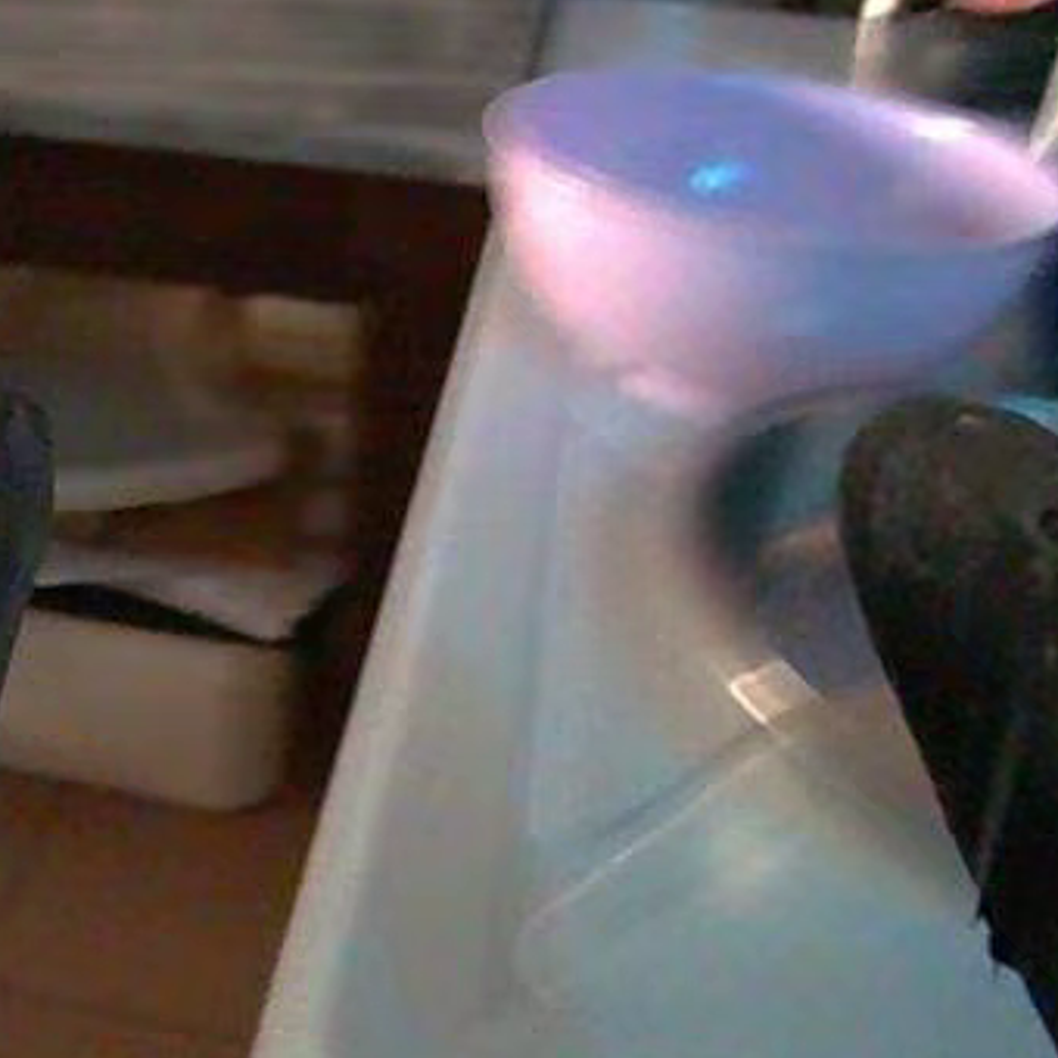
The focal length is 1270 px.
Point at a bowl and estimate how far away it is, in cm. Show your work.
Position in the image: (714, 253)
Endpoints: (505, 239), (1056, 239)
Span in pixels = 1056 - 505 = 551 px
Real span ≈ 13.0 cm
Depth = focal length * real span / span in pixels = 1270 * 13.0 / 551 = 30.0 cm
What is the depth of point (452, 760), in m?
0.22
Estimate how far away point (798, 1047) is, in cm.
17.4
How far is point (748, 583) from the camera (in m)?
0.24
